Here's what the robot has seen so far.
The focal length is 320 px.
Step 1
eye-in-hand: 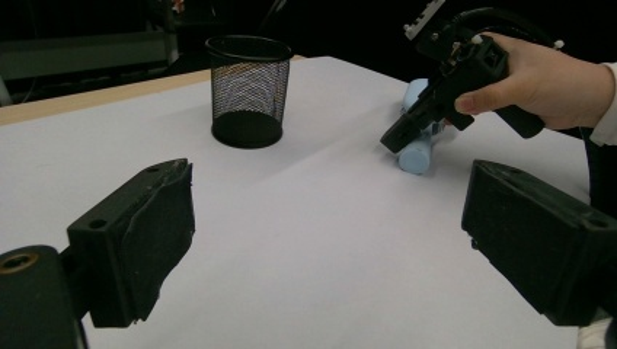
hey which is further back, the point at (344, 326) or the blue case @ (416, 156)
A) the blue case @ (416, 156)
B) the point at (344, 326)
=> A)
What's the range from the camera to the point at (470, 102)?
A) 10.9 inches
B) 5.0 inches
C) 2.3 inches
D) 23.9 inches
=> A)
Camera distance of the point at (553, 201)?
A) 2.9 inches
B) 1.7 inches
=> A)
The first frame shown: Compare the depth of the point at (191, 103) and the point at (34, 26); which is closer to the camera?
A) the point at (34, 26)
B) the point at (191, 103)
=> B)
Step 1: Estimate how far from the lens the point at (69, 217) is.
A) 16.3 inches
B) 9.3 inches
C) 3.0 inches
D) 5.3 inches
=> B)
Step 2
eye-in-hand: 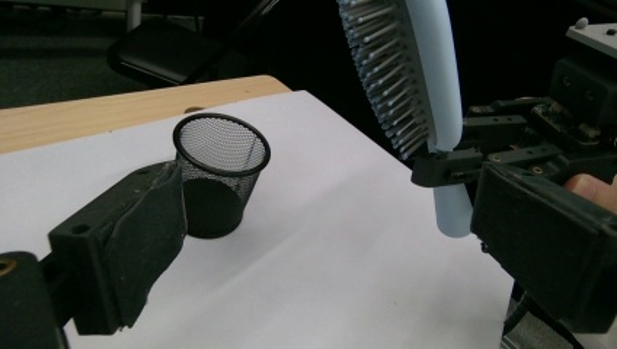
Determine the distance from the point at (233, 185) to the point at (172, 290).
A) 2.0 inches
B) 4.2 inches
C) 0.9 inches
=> B)
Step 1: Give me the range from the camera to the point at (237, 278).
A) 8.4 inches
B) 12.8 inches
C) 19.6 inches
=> A)
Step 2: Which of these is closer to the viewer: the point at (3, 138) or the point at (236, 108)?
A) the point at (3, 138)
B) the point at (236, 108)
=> A)
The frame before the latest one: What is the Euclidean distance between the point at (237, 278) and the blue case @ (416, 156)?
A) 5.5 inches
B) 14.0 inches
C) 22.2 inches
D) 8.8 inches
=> D)
